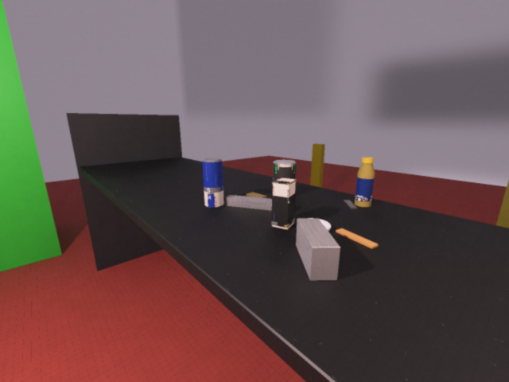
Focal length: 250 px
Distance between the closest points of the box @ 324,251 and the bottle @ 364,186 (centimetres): 28.8
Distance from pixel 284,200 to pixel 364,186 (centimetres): 28.1
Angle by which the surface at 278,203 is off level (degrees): 90
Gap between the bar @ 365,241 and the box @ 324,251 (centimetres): 7.8
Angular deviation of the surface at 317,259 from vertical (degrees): 0
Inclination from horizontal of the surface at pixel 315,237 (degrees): 0
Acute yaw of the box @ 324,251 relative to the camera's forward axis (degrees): 2
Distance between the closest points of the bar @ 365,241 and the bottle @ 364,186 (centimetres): 19.0
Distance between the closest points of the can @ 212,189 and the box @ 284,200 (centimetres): 17.9
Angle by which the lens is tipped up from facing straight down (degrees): 75
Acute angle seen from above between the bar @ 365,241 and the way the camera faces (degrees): 30
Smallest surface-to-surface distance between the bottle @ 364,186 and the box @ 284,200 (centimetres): 23.2
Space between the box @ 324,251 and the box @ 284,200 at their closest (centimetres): 7.2
